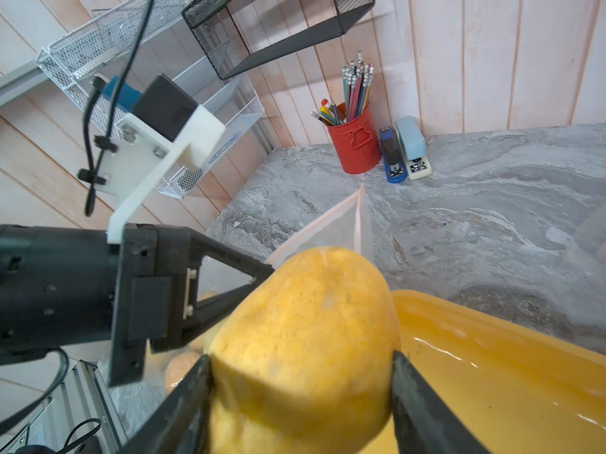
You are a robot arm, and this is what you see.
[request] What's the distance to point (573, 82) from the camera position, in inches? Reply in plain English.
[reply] From where the picture was taken, point (573, 82) is about 14.7 in away.
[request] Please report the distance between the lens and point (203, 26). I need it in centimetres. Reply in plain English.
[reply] Point (203, 26) sits 54.3 cm from the camera.
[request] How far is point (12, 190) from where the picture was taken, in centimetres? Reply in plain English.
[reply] The depth of point (12, 190) is 47.3 cm.
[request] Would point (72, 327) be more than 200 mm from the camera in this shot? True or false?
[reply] False.
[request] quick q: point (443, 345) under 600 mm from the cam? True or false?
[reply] True.
